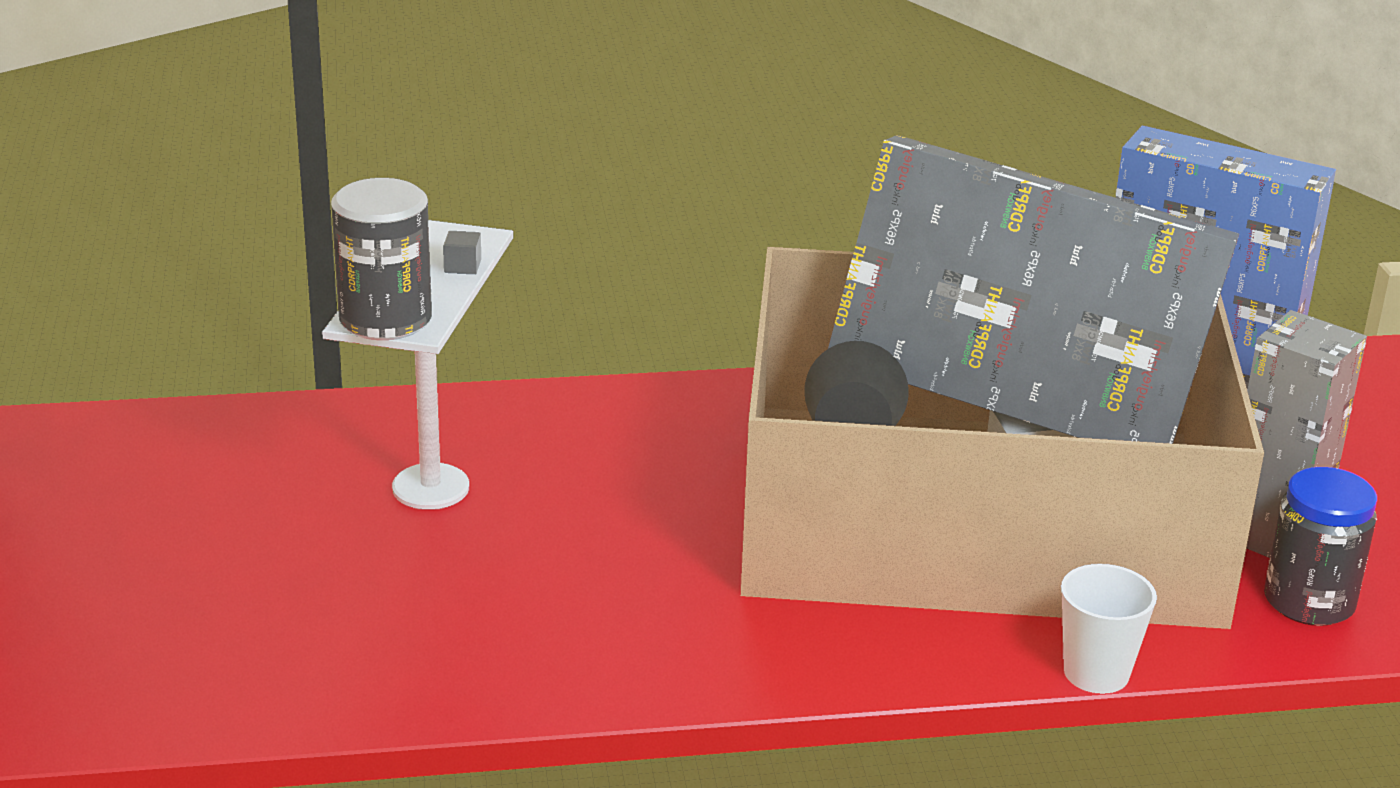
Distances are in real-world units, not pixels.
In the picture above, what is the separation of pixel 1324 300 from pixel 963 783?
5.360 feet

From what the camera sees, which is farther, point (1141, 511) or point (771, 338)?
point (771, 338)

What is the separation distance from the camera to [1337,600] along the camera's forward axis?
1.767 m

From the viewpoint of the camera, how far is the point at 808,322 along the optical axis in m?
2.000

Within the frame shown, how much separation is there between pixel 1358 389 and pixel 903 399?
529 millimetres

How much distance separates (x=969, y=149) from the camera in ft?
15.438

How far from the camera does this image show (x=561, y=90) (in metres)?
4.919

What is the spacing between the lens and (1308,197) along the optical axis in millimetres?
1877

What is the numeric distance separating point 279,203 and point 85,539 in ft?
8.583

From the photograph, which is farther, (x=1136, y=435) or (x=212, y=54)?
(x=212, y=54)

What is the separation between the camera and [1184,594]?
1.765 meters

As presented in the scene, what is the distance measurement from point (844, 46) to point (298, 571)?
358.2cm

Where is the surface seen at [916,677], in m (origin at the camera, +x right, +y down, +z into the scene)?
(0.170, 0.222, 1.713)

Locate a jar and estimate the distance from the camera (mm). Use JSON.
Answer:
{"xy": [1321, 546], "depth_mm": 1741}

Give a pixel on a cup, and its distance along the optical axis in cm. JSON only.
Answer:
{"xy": [1103, 625], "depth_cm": 165.8}

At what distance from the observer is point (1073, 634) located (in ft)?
5.519

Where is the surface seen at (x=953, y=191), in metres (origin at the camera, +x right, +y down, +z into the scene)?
(0.215, -0.172, 1.850)

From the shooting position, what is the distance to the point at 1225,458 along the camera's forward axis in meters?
1.697
